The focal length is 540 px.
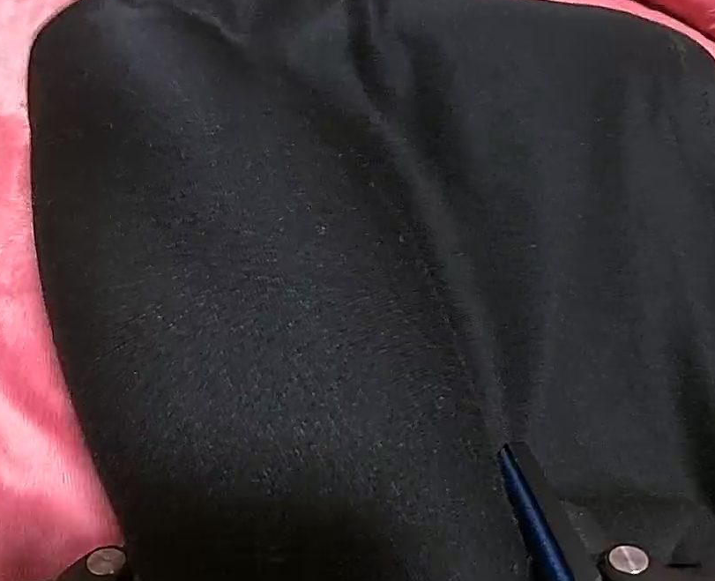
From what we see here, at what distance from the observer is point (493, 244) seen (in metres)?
0.14

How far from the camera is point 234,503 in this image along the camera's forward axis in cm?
7.6

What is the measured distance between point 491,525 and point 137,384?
6.4 centimetres

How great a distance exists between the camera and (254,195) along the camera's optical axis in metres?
0.11

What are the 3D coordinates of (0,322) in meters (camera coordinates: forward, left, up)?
(0.143, 0.112, -0.009)

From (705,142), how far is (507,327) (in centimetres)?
13.2

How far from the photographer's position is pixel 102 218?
3.85 inches

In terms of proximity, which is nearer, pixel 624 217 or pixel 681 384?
pixel 681 384

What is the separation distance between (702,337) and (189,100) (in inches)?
6.33

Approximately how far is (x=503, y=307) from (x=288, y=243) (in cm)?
6.1

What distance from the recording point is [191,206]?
10.1 centimetres

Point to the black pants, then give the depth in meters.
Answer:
(376, 267), 0.107 meters

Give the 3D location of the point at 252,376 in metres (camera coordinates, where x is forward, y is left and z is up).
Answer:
(0.087, 0.017, -0.014)

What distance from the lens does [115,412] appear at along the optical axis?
8.3 cm

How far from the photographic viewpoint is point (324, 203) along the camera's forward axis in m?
0.11

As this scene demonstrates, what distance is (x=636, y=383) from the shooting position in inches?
5.40

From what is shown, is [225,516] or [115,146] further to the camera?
[115,146]
